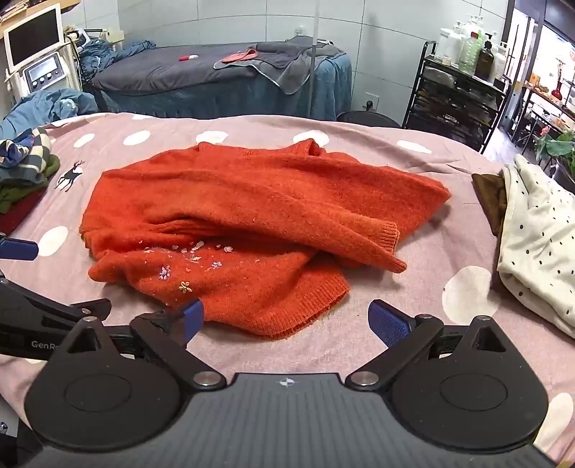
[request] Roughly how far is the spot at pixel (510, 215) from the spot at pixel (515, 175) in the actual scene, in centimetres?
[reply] 7.7 centimetres
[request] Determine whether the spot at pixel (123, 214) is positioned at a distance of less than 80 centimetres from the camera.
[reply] yes
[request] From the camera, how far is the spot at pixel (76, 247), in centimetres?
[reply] 30.5 centimetres
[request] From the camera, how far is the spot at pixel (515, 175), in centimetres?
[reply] 23.7 centimetres
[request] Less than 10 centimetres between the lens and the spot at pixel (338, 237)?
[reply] no
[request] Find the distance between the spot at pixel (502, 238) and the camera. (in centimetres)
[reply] 20.6 centimetres
